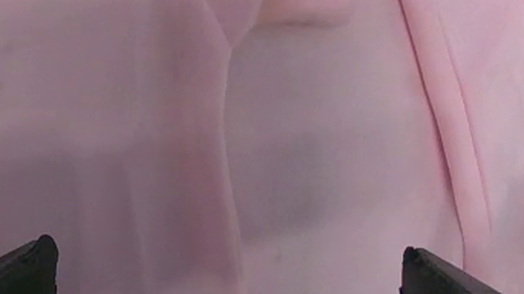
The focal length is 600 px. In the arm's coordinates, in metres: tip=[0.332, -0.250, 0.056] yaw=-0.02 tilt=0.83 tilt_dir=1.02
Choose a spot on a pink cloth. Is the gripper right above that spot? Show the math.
Pink cloth: pixel (247, 55)
Spot straight below the gripper: (167, 220)
Offset right in the image ≈ 0.026 m
Offset up in the image ≈ 0.051 m
Image right, in the arm's axes = (cos(yaw), sin(yaw)) = (cos(-0.02), sin(-0.02)) = (1.000, -0.020)
Image up, in the arm's axes = (-sin(yaw), cos(yaw)) = (0.020, 1.000)
Move = offset right × image right + offset up × image up = 0.026 × (1.000, -0.020) + 0.051 × (0.020, 1.000) = (0.027, 0.050) m
Target = tip + move = (0.332, -0.250) + (0.027, 0.050) = (0.359, -0.200) m
Length of the move = √(0.027² + 0.050²) = 0.057 m
Lined up (within 0.02 m)? 0.057 ≥ 0.02, so no
